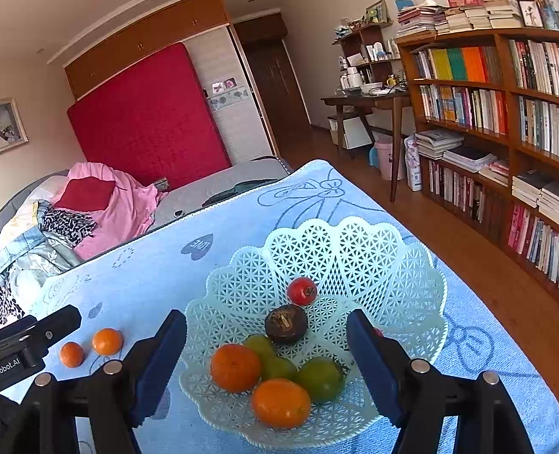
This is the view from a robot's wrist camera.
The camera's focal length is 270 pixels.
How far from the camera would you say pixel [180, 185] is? 3.01 m
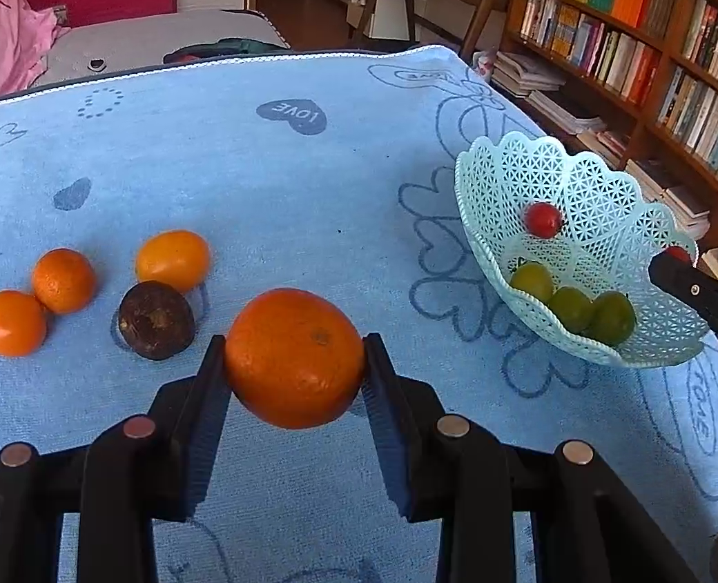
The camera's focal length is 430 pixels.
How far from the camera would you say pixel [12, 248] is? 0.22 m
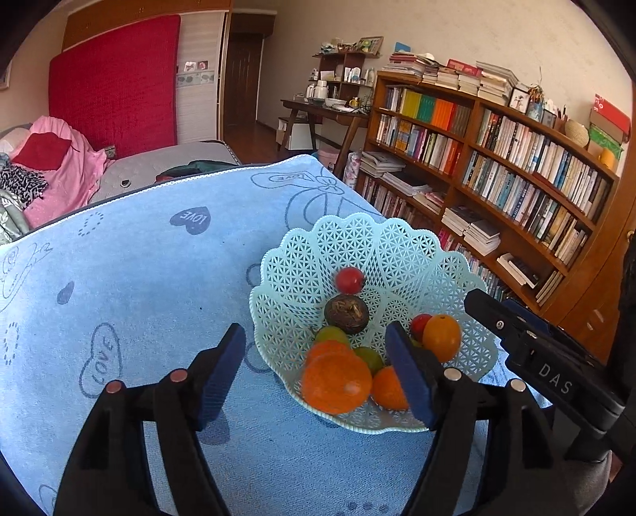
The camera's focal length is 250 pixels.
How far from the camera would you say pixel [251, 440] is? 0.14 m
